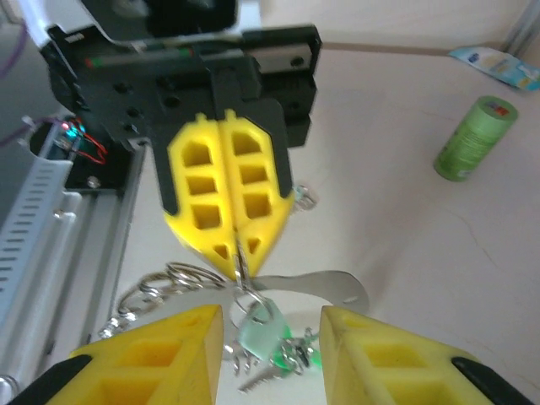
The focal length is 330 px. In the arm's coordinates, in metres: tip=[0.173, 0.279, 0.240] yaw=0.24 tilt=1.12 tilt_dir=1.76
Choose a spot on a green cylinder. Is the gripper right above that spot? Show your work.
Green cylinder: at (472, 139)
Where the gripper would land: below the picture
Offset right in the picture ≈ 0.264 m
Offset up in the picture ≈ 0.277 m
Picture right, in the arm's axes = (cos(yaw), sin(yaw)) = (cos(0.24), sin(0.24)) = (0.971, 0.238)
Picture up, in the arm's axes = (-sin(yaw), cos(yaw)) = (-0.238, 0.971)
Move = offset right × picture right + offset up × picture up = 0.264 × (0.971, 0.238) + 0.277 × (-0.238, 0.971) = (0.190, 0.332) m
New position = tip + move = (0.173, 0.279) + (0.190, 0.332) = (0.363, 0.611) m
Distance to move = √(0.190² + 0.332²) = 0.383 m
Lined up (within 0.02 m)? 0.383 ≥ 0.02, so no
